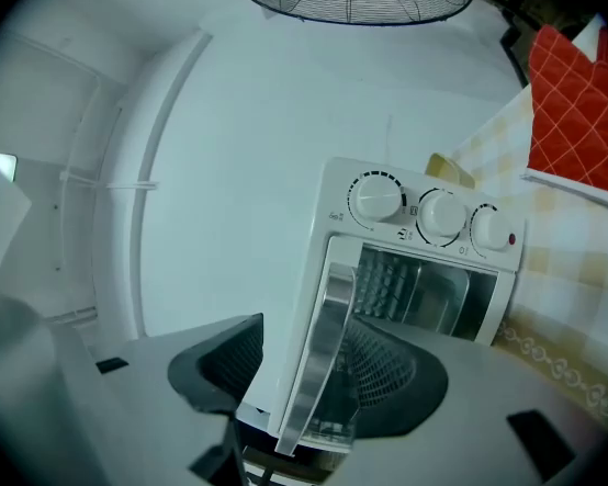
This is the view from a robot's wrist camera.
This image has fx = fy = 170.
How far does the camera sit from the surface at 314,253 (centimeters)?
About 15.4 cm
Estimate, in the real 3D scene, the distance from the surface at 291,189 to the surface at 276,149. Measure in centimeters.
About 16.9 cm
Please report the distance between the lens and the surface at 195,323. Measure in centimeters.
About 68.3 cm
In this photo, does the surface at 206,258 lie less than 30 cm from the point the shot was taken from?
No
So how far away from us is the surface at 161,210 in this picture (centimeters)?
About 70.2 cm
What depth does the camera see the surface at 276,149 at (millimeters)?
About 555 mm
